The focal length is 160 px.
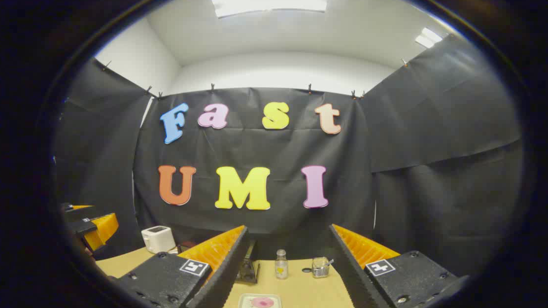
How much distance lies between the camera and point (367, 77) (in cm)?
161.6

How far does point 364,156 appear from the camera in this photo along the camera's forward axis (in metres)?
1.016

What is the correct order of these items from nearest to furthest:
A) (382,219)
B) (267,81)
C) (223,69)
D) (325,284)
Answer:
(325,284)
(382,219)
(267,81)
(223,69)

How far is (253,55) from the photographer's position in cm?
173.8

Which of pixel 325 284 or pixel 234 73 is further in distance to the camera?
pixel 234 73

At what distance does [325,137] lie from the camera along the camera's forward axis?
1.080 meters

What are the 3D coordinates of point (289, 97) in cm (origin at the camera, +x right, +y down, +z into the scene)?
(11.2, -51.5, 119.1)

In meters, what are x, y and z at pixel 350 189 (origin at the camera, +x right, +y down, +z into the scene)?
(0.518, 0.267, 0.960)

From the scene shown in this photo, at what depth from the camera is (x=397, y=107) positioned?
760 mm

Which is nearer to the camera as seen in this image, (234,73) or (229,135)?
(229,135)

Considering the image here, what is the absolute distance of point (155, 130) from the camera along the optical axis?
104.8 cm

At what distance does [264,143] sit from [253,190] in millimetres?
367

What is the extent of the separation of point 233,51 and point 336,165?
2.163 m

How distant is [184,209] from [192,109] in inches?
33.36

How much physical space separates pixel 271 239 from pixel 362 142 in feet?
3.294

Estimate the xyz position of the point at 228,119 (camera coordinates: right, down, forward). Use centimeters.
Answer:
(-33.4, -28.4, 110.6)

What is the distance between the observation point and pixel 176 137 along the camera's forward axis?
1031 mm

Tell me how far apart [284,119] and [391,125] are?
757 millimetres

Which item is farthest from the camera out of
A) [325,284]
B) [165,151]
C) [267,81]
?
[267,81]

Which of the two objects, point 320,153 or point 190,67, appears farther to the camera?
point 190,67

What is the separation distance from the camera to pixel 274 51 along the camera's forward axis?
1.808 metres

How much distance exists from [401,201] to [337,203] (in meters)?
0.431

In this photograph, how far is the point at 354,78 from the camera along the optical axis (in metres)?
1.577
